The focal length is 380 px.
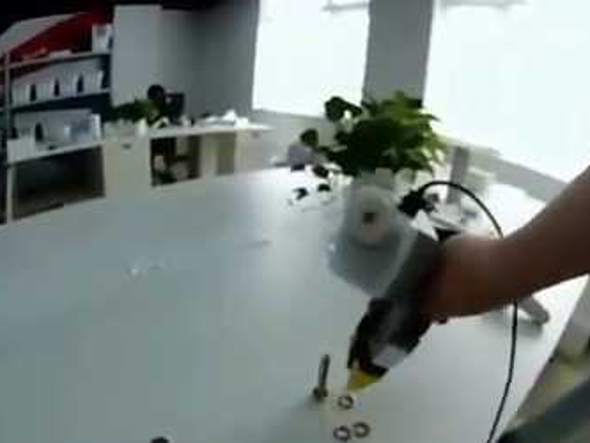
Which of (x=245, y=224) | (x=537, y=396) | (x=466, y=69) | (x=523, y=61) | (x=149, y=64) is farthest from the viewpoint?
(x=149, y=64)

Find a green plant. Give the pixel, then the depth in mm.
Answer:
(378,132), 1015 mm

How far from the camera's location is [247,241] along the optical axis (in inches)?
30.95

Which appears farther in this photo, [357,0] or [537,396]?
[357,0]

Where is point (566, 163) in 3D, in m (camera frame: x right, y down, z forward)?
(1.832, -0.507, 2.079)

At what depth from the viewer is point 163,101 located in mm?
3719

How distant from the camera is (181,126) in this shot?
11.367 feet

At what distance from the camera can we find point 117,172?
283.4cm

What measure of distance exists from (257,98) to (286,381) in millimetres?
4524

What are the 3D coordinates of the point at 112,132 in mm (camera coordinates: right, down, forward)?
(-1620, -885, 3077)

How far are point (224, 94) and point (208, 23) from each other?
4.342 ft

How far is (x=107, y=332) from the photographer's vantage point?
460mm

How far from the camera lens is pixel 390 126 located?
1011mm

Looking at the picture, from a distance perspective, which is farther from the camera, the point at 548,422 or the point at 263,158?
the point at 263,158

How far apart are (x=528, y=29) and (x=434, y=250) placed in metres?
2.80

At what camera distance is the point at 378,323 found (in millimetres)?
320

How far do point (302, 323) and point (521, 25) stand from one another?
278.8 cm

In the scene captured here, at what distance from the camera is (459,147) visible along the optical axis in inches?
47.55
